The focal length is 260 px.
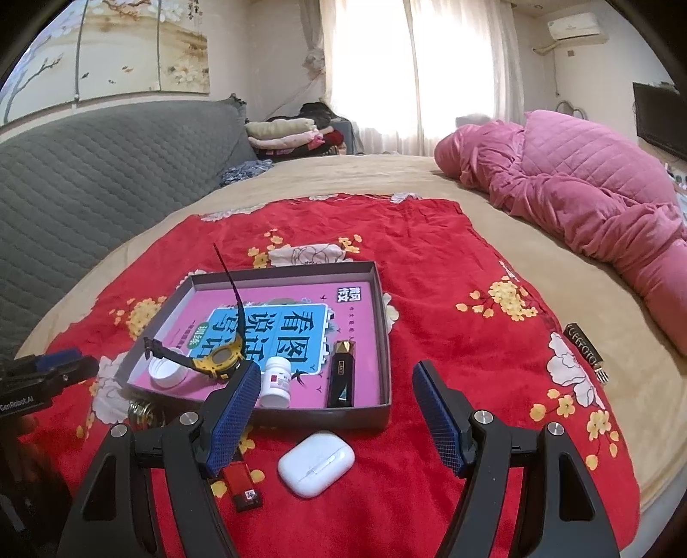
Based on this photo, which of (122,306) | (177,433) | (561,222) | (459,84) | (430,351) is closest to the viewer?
(177,433)

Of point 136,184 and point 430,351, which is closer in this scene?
point 430,351

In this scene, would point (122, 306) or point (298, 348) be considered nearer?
point (298, 348)

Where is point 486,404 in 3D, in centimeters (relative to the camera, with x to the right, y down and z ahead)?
(13.4, 9.9, 19.8)

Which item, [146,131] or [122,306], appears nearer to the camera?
[122,306]

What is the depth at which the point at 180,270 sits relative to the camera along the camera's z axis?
0.467m

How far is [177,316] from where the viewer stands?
0.343m

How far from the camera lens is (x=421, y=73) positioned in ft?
6.114

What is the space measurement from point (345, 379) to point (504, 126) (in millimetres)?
1056

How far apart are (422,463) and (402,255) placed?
33.0cm

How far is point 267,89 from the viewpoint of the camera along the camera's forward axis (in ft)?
6.830

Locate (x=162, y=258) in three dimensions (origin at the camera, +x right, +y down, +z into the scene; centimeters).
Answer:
(-42.4, -8.7, 53.2)

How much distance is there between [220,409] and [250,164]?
1.717 meters

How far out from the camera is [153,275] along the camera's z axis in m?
0.462

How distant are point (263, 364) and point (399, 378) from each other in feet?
0.459

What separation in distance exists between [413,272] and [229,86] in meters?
2.337

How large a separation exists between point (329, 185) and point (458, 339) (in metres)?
0.799

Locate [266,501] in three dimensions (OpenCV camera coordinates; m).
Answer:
(-0.056, 0.160, 0.153)

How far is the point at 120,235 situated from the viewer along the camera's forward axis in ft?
2.213

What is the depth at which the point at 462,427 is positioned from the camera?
68 mm

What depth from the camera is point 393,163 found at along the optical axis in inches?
50.78

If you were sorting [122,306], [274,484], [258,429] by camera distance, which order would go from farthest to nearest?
[122,306] → [258,429] → [274,484]

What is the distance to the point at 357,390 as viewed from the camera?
0.229 metres
